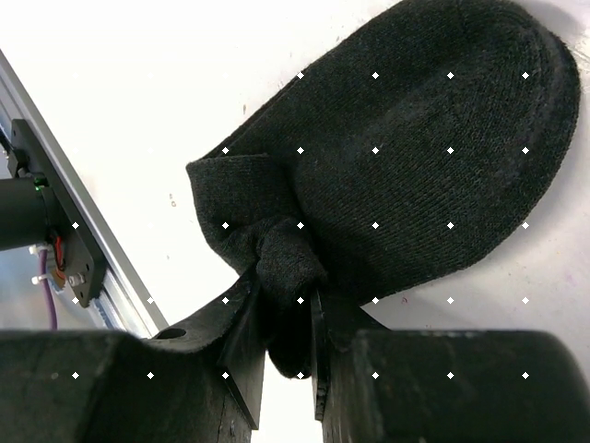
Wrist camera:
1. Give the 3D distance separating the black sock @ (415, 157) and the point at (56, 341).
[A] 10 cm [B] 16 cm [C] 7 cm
A
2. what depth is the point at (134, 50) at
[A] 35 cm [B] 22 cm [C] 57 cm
B
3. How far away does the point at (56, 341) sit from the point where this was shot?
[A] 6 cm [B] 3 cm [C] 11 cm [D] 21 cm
B
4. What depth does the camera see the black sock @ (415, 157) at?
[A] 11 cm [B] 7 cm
A
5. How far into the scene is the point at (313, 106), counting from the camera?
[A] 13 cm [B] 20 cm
A
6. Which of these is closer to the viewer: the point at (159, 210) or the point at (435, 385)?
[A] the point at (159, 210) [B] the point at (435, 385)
B
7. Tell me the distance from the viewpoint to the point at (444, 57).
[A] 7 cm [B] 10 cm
B
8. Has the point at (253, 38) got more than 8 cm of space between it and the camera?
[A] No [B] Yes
B
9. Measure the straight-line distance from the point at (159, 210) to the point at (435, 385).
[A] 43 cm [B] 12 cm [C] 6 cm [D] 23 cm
D
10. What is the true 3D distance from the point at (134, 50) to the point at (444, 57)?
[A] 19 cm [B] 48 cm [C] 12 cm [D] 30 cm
A
